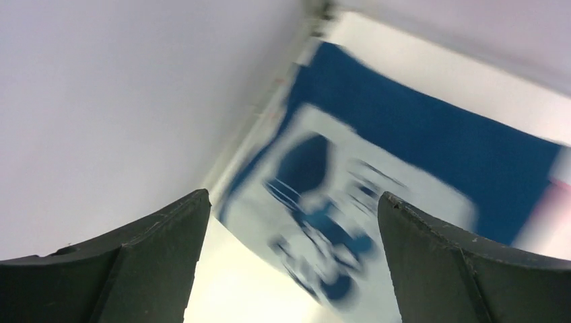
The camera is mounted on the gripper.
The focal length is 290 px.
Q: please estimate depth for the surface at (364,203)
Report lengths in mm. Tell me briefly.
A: Approximately 256 mm.
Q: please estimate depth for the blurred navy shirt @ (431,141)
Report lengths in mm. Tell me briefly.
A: Approximately 254 mm.
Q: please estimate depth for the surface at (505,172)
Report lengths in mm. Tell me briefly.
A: Approximately 233 mm.
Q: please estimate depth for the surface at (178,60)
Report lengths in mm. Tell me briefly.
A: Approximately 301 mm.
